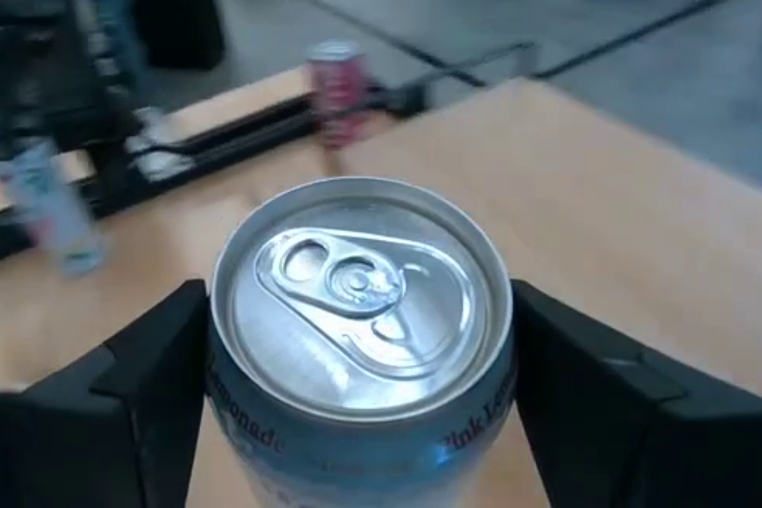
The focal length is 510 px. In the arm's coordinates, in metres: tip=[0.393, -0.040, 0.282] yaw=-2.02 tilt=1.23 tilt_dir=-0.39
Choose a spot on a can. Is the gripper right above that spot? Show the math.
Can: pixel (361, 374)
Spot straight below the gripper: (357, 316)
Error right in the image ≈ 0.000 m
Error up in the image ≈ -0.023 m
Image right, in the arm's axes = (cos(yaw), sin(yaw)) = (cos(-2.02), sin(-2.02)) = (-0.434, -0.901)
Image up, in the arm's axes = (-sin(yaw), cos(yaw)) = (0.901, -0.434)
Move = error right × image right + error up × image up = 0.000 × (-0.434, -0.901) + (-0.023) × (0.901, -0.434) = (-0.021, 0.010) m
Goal = tip + move = (0.393, -0.040) + (-0.021, 0.010) = (0.372, -0.030) m
Length of the move = √((-0.021)² + 0.010²) = 0.023 m
Lined up (within 0.02 m)? 0.023 ≥ 0.02, so no
